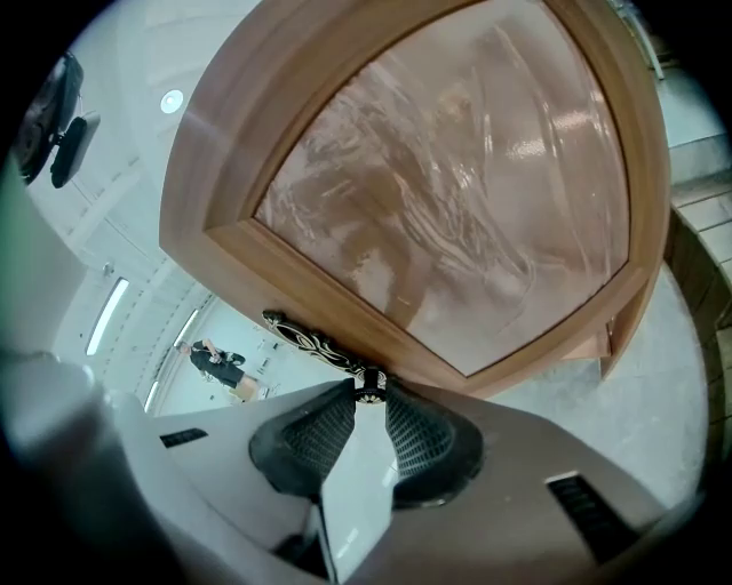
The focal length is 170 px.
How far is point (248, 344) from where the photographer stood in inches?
181.98

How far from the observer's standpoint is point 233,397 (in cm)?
375.5
